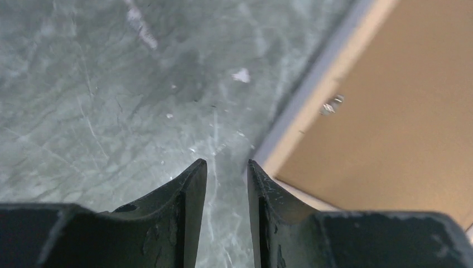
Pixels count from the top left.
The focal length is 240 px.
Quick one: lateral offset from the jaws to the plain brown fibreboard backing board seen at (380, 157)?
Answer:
Right by 14.8 centimeters
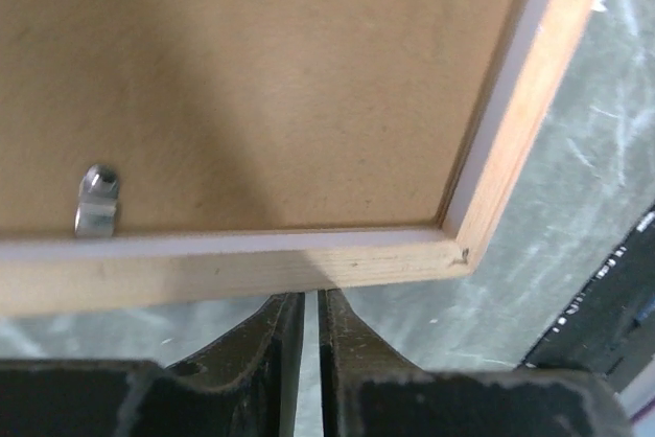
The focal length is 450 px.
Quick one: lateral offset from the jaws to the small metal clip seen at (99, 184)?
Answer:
Left by 4.8 centimeters
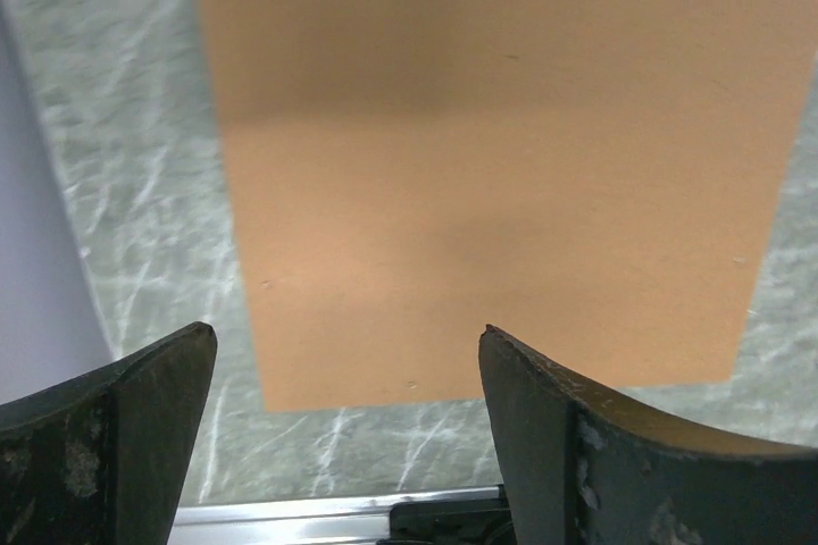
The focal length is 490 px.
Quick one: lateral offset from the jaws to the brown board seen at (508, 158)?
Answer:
Right by 8.2 centimeters
